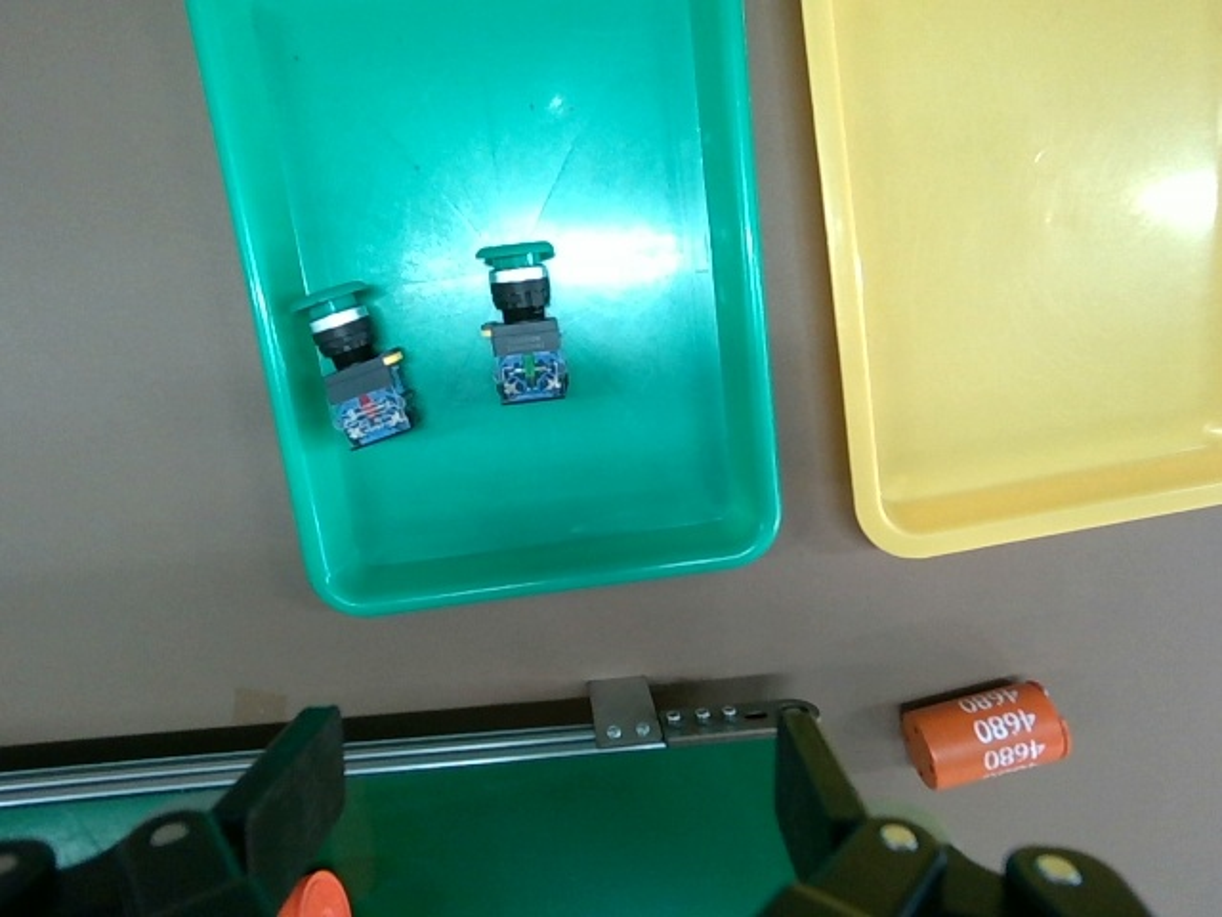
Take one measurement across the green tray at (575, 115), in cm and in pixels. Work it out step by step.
Physical size ≈ 25.2 cm
Edge pixels: (252, 310), (760, 270)
Size in pixels = √((760 − 252)² + (310 − 270)²) = 510 px
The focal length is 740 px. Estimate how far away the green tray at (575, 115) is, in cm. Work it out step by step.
Depth = focal length × physical size ÷ size in pixels = 740 × 25.2 ÷ 510 = 36.6 cm
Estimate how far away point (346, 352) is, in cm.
36.4
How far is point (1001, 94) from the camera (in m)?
0.380
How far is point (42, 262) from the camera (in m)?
0.370
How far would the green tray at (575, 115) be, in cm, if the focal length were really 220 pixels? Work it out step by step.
Depth = focal length × physical size ÷ size in pixels = 220 × 25.2 ÷ 510 = 10.9 cm
